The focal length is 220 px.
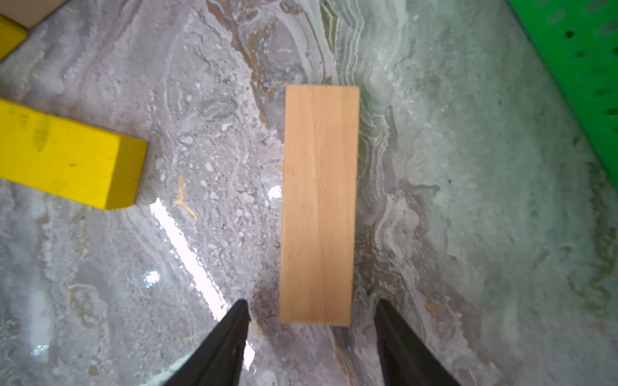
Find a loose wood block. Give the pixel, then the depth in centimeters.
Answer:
(319, 200), 8.6 centimeters

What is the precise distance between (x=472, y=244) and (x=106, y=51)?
0.189 meters

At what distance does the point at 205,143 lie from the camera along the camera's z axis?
3.98 inches

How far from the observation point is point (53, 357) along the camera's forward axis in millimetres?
106

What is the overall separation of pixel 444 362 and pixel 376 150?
0.315 ft

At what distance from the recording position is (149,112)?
0.102 meters

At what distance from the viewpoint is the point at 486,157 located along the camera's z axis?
0.097m

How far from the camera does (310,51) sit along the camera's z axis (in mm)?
98

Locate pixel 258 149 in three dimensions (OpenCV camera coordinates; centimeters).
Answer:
(-2.3, -1.7, 10.0)

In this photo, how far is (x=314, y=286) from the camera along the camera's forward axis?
0.087 meters

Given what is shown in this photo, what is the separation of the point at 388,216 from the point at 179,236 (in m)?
0.098

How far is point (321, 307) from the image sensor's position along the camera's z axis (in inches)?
3.42

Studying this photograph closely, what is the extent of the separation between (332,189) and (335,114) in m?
0.027

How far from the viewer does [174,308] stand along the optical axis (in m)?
0.103

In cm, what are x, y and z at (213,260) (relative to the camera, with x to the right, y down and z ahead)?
(-4.5, 3.1, 10.2)
